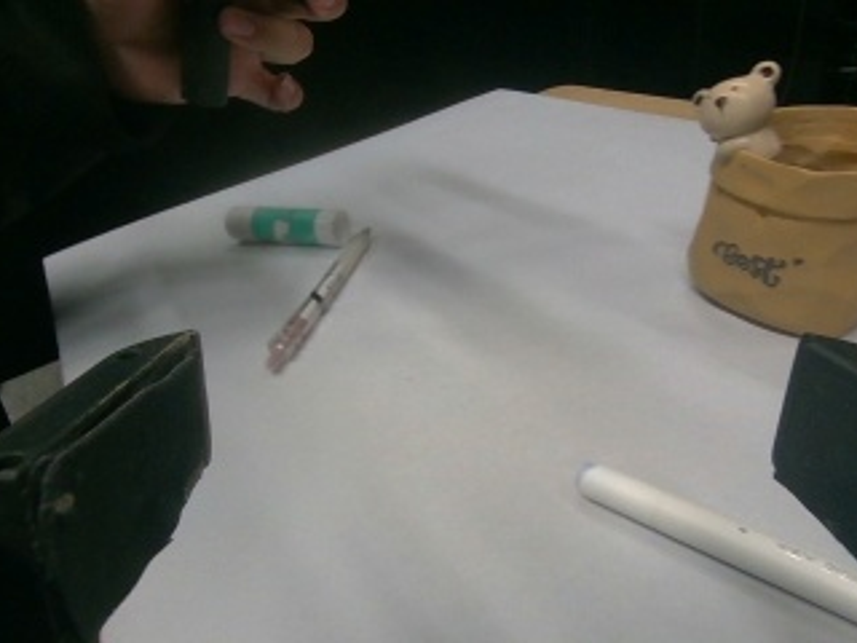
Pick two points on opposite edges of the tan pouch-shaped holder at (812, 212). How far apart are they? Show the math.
Real size ≈ 9.9 cm
Edges: (781, 327), (842, 108)
Size in pixels = sqrt((842 - 781)^2 + (327 - 108)^2) = 227 px
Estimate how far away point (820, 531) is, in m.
0.18
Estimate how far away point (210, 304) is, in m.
0.37
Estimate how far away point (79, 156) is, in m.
0.32
